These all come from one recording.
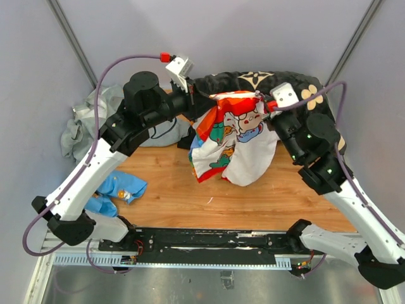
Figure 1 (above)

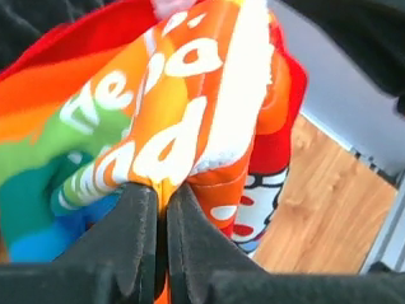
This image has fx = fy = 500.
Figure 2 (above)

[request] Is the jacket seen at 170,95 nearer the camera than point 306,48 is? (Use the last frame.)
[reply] Yes
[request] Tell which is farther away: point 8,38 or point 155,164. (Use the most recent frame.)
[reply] point 8,38
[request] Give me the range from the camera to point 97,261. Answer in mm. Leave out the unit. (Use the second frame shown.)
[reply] 80
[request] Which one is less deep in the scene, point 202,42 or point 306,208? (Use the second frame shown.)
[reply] point 202,42
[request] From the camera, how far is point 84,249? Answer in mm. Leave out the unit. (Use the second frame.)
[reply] 85
